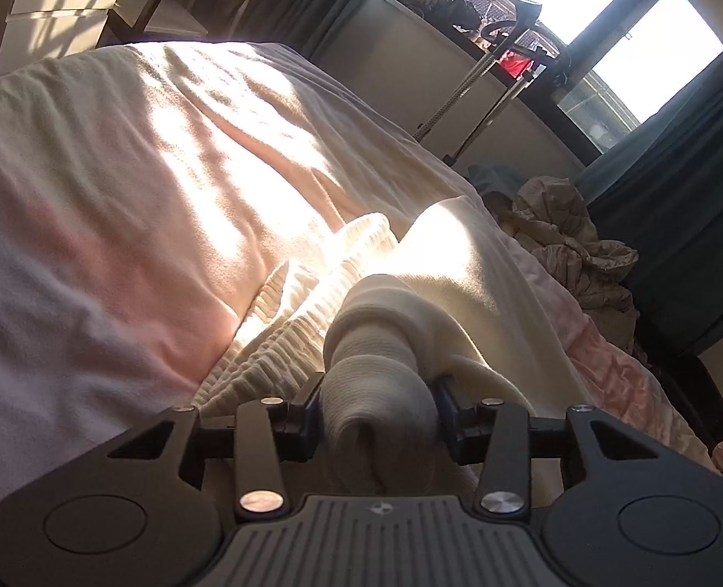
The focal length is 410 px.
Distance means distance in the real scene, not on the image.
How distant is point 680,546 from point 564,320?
60.2 cm

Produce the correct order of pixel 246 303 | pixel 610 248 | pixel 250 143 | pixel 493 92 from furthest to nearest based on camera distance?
pixel 493 92 → pixel 610 248 → pixel 250 143 → pixel 246 303

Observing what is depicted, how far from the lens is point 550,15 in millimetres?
1370

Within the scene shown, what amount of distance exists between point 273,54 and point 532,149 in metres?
1.380

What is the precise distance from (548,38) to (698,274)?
1342 mm

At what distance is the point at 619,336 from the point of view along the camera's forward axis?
4.045 ft

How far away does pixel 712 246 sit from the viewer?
1.389 m

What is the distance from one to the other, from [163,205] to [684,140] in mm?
1876

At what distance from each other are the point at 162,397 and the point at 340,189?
0.871ft

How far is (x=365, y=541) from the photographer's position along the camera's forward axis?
0.053m

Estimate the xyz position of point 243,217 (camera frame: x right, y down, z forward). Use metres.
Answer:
(-0.080, -0.051, 0.266)

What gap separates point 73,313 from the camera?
15.0 cm

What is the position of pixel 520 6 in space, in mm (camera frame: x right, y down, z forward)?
(512, -949, 1027)

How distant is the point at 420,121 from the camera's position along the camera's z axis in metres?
1.629

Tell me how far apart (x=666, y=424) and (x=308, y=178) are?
0.845 m

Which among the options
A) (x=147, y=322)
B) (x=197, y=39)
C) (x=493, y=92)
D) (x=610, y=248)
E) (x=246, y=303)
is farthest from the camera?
(x=493, y=92)

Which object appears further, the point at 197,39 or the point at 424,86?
the point at 424,86

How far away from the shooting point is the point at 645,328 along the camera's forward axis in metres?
1.643

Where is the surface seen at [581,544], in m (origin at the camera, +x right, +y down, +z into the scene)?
(0.032, 0.038, 0.046)

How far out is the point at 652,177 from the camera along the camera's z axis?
136.0cm

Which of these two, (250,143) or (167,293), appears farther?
(250,143)

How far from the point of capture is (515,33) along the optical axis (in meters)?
1.081
